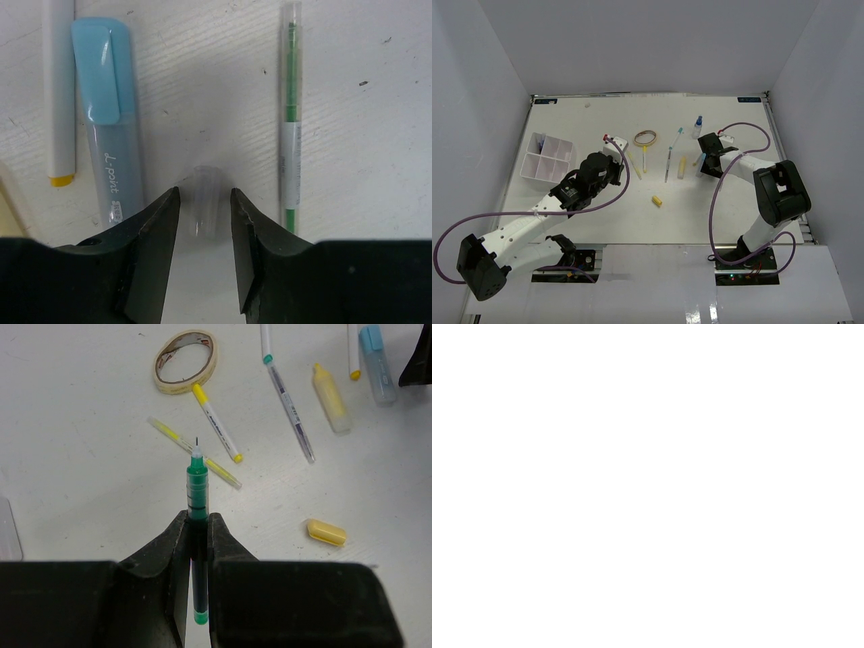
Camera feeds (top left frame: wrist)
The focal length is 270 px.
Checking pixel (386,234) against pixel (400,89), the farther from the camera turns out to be pixel (386,234).
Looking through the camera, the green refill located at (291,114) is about fourteen centimetres away.
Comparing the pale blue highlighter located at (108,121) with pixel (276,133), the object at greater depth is pixel (276,133).
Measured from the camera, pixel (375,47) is thirteen centimetres away.
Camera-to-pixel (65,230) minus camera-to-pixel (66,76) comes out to three centimetres.
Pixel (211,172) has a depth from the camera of fifteen centimetres.
